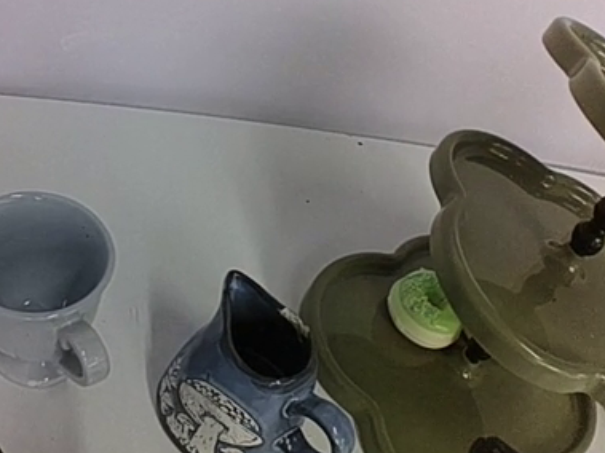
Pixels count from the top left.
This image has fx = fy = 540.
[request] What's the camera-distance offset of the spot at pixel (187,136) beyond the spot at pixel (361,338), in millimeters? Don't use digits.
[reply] one hundred fifteen millimetres
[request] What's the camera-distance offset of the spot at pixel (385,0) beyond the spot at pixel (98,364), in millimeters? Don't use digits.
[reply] two hundred seventy-eight millimetres
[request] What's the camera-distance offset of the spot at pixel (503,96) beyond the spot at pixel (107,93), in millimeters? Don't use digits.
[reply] one hundred thirty-nine millimetres
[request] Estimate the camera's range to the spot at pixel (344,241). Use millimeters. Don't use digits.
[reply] four hundred ninety-five millimetres
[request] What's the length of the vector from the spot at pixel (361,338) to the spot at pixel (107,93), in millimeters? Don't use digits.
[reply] three hundred forty-nine millimetres
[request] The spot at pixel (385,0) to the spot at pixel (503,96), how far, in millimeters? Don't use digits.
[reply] two hundred thirty-one millimetres
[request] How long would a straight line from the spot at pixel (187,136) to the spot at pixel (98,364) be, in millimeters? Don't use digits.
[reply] three hundred twenty-three millimetres
